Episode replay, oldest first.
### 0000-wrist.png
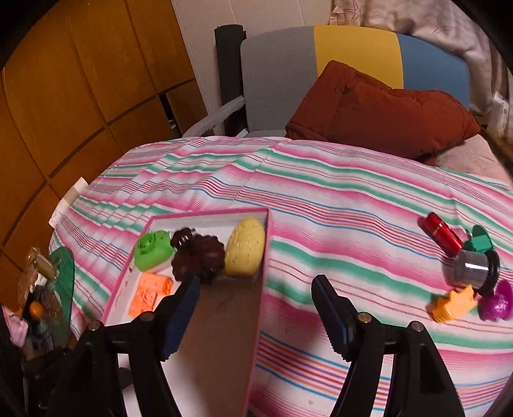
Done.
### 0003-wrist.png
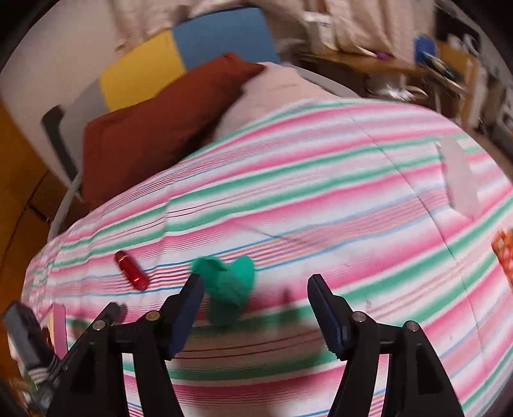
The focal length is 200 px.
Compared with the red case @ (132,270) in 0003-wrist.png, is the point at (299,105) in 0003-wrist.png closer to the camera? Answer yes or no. No.
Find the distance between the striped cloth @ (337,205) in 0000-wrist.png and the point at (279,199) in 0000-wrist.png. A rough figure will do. 81 mm.
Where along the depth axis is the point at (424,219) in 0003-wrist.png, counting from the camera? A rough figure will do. 165 mm.
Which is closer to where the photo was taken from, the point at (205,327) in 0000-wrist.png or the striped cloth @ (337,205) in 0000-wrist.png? The point at (205,327) in 0000-wrist.png.
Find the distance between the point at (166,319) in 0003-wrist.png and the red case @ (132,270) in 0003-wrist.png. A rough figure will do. 175 mm.
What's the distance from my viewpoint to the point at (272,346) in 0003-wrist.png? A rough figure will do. 147 mm.
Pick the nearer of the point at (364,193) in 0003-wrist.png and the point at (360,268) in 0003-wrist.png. The point at (360,268) in 0003-wrist.png.
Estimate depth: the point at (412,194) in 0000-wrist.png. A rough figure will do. 234 mm.
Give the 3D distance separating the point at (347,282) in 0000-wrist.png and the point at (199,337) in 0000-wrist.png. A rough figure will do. 158 mm.
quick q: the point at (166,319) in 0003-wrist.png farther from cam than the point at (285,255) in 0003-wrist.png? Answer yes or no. No.
